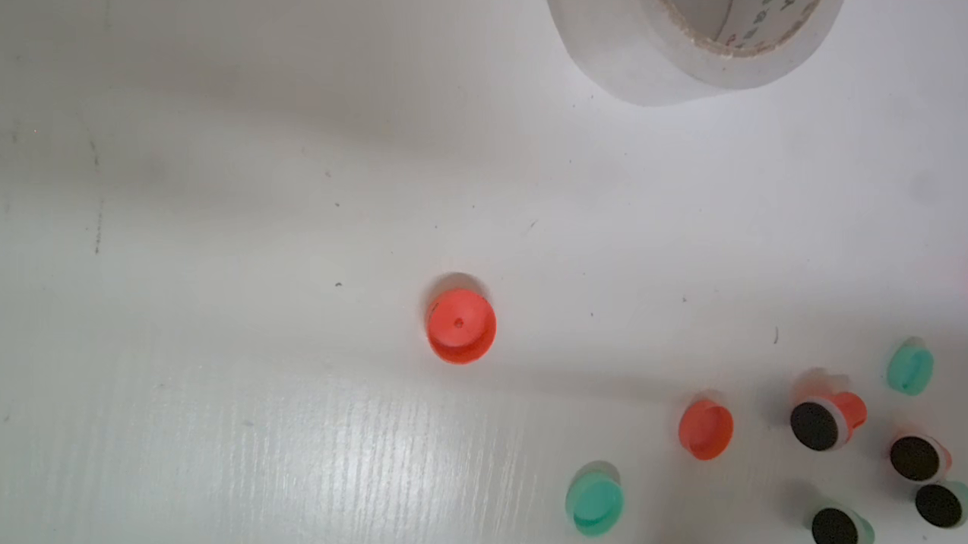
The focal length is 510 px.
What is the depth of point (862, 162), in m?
0.249
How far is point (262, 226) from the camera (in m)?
0.166
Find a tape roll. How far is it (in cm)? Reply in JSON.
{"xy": [770, 2], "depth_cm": 18.7}
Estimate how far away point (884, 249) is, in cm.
26.6
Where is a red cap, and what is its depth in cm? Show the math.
Position in the image: (462, 315)
Endpoints: (461, 288), (461, 364)
Apparent size = 364 − 288 = 76 px
Real size ≈ 2.7 cm
Depth = focal length × real size / apparent size = 510 × 2.7 / 76 = 18.1 cm
